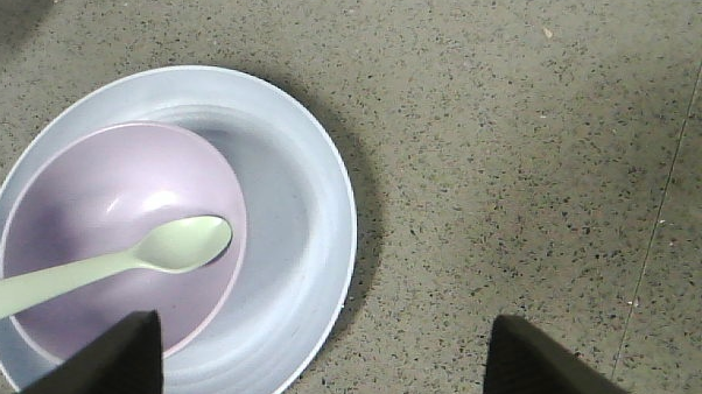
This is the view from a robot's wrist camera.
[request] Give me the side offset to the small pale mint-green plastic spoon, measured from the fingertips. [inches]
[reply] left: 3.3
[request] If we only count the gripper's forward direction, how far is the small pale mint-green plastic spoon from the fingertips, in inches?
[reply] 7.9
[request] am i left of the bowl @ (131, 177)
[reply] no
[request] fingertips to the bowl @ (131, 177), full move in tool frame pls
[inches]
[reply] left: 4.7, down: 1.5, forward: 9.2
